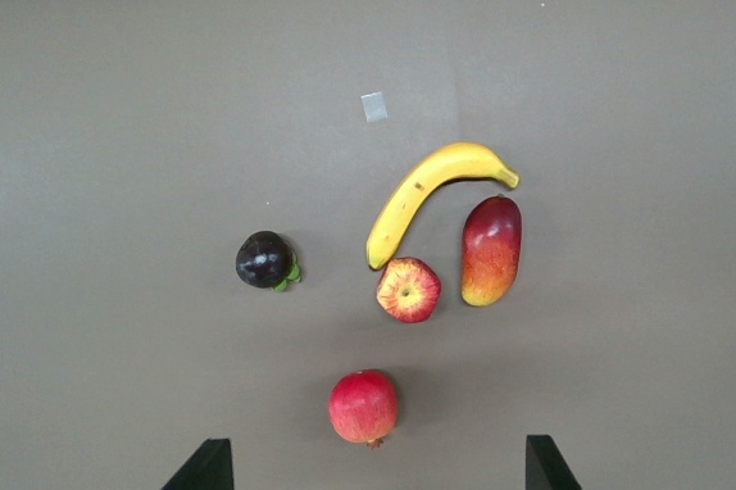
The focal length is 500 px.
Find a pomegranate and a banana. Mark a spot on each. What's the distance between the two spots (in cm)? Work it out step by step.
Pomegranate: pixel (363, 402), depth: about 53.7 cm
Banana: pixel (459, 160), depth: about 52.7 cm
Offset in the image plane: about 27.8 cm
Depth offset = 53.7 - 52.7 = 1.0 cm
Distance = sqrt(offset in the image plane^2 + depth offset^2) = sqrt(27.8^2 + 1.0^2) = 27.8 cm
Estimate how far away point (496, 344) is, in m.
0.588
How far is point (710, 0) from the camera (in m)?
0.534
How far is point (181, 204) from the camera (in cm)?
56.7
